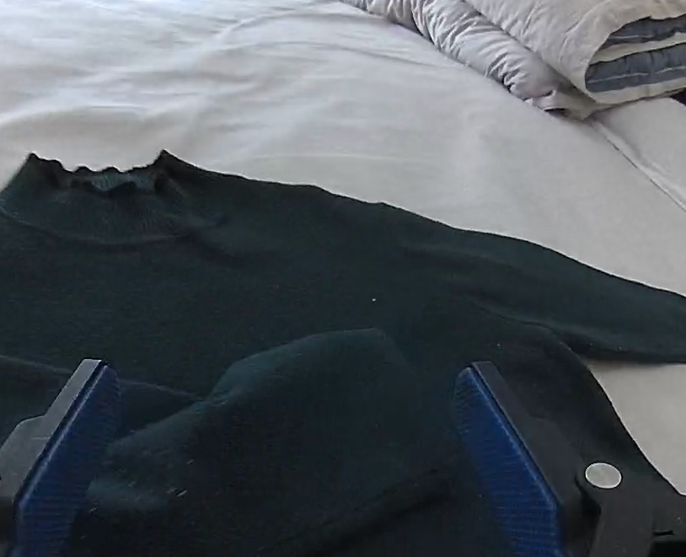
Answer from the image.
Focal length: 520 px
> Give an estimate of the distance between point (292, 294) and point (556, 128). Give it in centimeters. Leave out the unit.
76.1
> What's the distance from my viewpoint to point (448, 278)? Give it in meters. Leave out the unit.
0.394
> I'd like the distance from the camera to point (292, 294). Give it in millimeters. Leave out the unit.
321
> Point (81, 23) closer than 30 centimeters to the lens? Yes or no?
No.
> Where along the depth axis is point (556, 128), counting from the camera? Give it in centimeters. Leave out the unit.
88.3
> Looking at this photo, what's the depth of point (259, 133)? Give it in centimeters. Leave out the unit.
50.5
